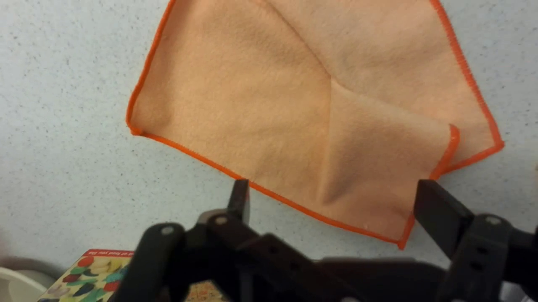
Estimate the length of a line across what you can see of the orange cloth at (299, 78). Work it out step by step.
Real size ≈ 28.5 cm
Edges: (160, 24), (490, 154)
Apparent size = √((490 - 160)² + (154 - 24)²) = 355 px
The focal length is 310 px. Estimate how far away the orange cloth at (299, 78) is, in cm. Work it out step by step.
Depth = focal length · real size / apparent size = 310 · 28.5 / 355 = 24.9 cm
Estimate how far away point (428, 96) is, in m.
0.24
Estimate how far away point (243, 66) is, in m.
0.25
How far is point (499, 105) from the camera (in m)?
0.24
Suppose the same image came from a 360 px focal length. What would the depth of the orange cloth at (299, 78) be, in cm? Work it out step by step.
Depth = focal length · real size / apparent size = 360 · 28.5 / 355 = 28.9 cm
